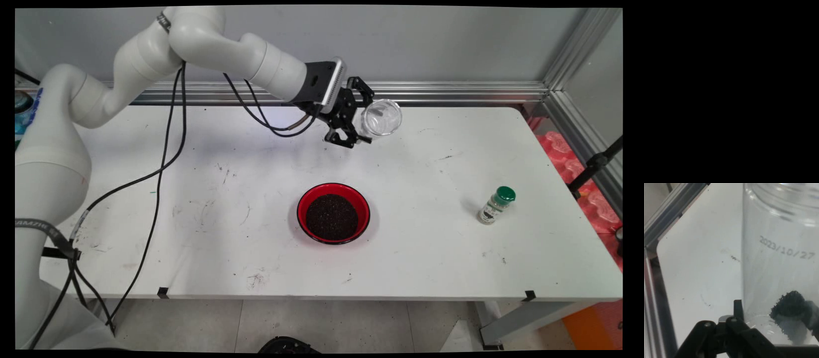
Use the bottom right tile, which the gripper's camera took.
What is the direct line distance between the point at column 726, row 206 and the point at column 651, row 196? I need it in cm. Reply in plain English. Going straight from the point at column 726, row 206 to the point at column 651, row 196 covers 118.2 cm.
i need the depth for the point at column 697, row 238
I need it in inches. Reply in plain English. Measured from the camera, the point at column 697, row 238 is 23.1 in away.
